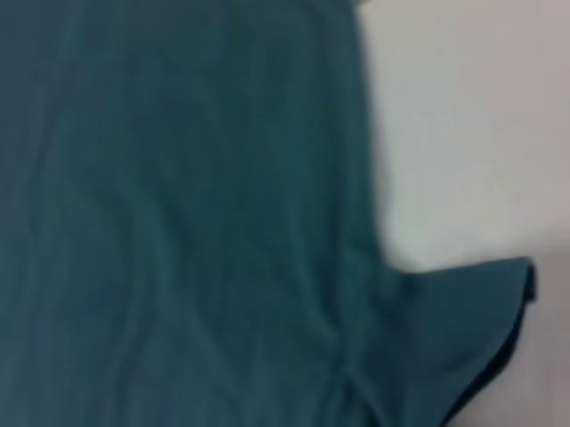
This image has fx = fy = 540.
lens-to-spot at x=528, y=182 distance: 0.262 m
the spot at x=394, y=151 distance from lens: 0.293 m
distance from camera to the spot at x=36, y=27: 0.449 m
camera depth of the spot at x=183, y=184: 0.340 m
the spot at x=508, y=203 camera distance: 0.263 m
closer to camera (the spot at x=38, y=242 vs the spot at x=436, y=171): The spot at x=436, y=171
